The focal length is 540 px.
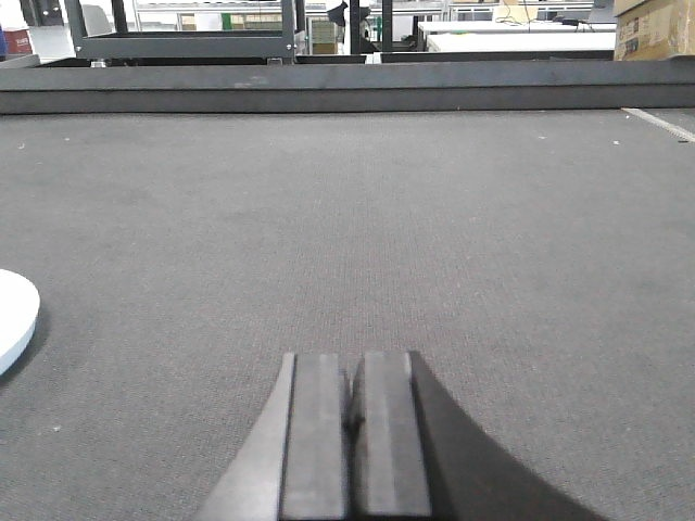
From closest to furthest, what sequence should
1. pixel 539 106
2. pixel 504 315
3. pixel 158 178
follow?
1. pixel 504 315
2. pixel 158 178
3. pixel 539 106

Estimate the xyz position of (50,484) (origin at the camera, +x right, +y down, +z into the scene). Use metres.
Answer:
(-0.144, 0.118, 0.263)

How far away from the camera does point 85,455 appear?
0.280 metres

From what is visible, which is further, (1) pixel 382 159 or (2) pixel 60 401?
(1) pixel 382 159

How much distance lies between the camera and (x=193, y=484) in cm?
26.6

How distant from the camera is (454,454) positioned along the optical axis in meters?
0.079

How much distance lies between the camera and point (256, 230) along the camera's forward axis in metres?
0.527

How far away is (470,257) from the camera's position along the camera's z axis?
0.469 metres

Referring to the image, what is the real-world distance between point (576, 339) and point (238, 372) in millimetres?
223

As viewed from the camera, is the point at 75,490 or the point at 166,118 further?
the point at 166,118

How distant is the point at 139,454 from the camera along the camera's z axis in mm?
280

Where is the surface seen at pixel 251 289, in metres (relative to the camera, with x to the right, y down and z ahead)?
(-0.076, 0.037, 0.427)

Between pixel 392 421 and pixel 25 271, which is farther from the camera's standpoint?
pixel 25 271

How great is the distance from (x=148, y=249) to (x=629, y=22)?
0.924 meters

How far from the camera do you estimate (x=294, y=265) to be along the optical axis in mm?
461

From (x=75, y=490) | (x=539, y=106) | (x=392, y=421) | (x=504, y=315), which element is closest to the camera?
(x=392, y=421)

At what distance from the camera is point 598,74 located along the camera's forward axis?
2.997 ft

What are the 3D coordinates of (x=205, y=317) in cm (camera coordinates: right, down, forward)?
(-10.3, 5.5, 39.2)

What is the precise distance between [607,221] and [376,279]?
0.824 feet

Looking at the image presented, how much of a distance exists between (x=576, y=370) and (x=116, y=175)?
1.901 feet

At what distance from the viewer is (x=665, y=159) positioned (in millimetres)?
693

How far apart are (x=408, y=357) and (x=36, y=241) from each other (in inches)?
20.28

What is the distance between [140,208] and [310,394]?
0.540m
